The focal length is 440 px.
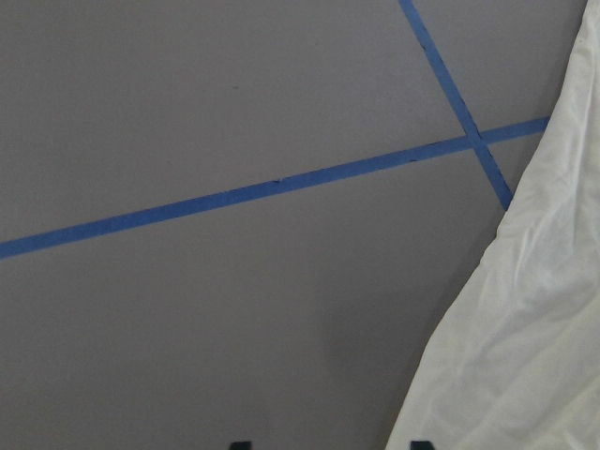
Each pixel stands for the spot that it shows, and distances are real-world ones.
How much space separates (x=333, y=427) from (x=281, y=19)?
271 millimetres

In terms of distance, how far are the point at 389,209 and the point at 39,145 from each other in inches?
8.50

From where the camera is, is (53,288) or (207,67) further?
(207,67)

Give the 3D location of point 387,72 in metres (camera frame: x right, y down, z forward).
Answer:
(0.060, -0.107, 0.302)

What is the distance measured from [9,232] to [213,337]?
130mm

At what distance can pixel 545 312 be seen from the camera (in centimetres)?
23.5

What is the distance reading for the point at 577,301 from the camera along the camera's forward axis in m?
0.240

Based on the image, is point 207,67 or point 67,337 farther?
point 207,67

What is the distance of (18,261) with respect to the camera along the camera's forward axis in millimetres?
237

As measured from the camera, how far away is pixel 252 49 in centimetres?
30.3

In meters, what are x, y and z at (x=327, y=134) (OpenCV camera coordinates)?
(0.017, -0.060, 0.279)

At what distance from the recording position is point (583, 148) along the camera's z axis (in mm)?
277

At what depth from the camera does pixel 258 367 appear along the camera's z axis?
22.3 centimetres

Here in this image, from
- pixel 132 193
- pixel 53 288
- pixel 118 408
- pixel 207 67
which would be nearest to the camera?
pixel 118 408

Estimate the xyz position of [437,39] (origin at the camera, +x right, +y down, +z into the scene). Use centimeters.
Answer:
(9.9, -13.6, 31.6)

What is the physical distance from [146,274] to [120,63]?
15.2 centimetres

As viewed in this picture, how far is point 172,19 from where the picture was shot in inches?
12.24

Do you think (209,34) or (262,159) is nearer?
(262,159)

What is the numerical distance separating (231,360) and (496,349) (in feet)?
0.449

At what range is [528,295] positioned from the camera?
23.6 centimetres

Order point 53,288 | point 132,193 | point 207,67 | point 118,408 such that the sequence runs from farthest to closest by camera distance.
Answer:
point 207,67 → point 132,193 → point 53,288 → point 118,408

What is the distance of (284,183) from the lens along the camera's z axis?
10.41 inches

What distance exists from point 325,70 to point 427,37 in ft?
0.270
